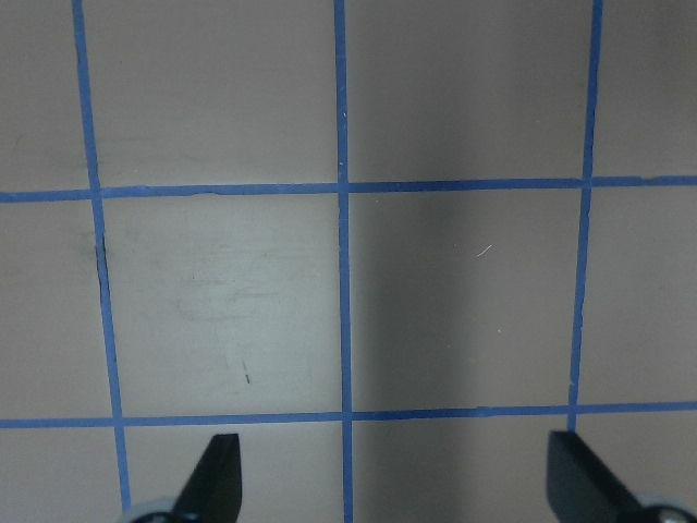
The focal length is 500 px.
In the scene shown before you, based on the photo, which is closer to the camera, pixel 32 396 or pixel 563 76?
pixel 563 76

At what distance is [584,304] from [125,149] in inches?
19.19

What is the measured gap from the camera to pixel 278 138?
491 millimetres

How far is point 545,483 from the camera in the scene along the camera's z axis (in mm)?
554

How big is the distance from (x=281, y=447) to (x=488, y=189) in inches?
13.64

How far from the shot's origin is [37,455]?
53.6 centimetres

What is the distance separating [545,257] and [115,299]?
1.442 feet

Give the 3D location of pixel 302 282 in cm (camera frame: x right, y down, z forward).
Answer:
(-5.2, 2.3, 51.4)

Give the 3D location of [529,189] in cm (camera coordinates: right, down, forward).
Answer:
(17.6, -7.1, 50.3)

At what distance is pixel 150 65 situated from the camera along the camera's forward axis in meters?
0.478

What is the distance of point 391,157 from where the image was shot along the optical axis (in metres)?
0.496

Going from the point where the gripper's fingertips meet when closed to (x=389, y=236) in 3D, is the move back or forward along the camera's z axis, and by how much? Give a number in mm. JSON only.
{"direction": "forward", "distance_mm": 348}

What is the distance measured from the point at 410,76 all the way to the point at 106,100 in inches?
11.52

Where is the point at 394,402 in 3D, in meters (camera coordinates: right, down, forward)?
(0.044, 0.151, 0.535)

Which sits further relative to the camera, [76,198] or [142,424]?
[142,424]

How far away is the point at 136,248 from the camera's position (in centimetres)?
50.5

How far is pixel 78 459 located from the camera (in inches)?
21.18

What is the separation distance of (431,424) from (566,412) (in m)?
0.146

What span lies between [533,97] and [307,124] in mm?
221

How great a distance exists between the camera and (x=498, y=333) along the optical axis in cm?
52.6

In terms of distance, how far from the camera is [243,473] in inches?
21.42

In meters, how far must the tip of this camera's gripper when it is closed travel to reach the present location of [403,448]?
0.412

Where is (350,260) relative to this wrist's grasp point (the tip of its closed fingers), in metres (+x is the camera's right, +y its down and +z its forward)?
(-0.015, -0.058, 0.351)

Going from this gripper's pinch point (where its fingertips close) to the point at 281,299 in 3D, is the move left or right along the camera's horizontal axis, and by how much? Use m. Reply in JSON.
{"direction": "left", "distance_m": 0.085}

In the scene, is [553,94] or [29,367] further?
[29,367]
